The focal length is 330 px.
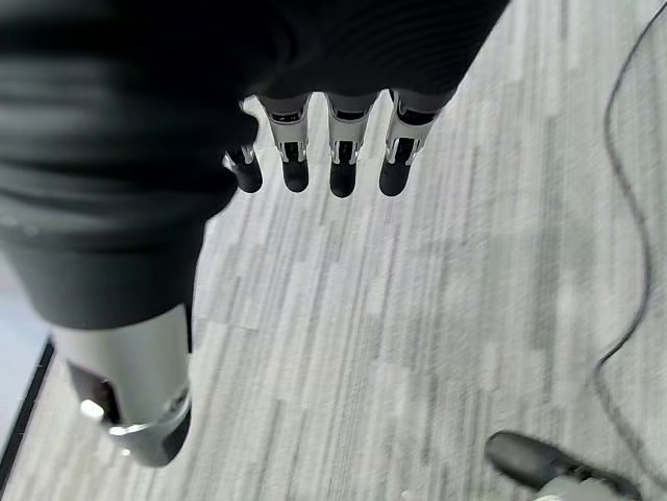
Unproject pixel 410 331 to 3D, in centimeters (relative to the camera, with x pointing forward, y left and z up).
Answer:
(60.9, -16.9, -11.9)

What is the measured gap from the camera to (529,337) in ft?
1.707

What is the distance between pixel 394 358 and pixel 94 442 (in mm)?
918

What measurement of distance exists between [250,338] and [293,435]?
23.6 centimetres

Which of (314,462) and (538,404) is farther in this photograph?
(314,462)

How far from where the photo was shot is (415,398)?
571mm

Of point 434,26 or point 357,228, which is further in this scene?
point 357,228

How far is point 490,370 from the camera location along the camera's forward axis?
0.531 m

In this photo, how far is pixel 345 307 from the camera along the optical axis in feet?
2.255

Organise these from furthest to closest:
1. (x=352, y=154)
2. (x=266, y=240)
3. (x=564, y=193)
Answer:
(x=266, y=240)
(x=564, y=193)
(x=352, y=154)

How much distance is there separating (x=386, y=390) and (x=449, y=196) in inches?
15.40

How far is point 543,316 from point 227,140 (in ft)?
1.957

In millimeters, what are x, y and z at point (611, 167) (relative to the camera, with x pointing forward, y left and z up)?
(537, -477, 162)

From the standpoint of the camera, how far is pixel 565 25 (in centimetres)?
64.6

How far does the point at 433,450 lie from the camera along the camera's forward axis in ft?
1.757

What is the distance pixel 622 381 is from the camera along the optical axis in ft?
1.497

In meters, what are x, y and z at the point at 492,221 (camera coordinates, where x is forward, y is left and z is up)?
(0.599, -0.315, 0.081)

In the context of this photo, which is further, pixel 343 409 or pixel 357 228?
pixel 357 228

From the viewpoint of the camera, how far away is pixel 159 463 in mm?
96

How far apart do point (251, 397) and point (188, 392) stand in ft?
2.301

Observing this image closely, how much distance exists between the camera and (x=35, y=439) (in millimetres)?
1097

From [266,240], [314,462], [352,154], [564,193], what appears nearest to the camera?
[352,154]

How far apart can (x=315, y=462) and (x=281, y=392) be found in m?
0.146
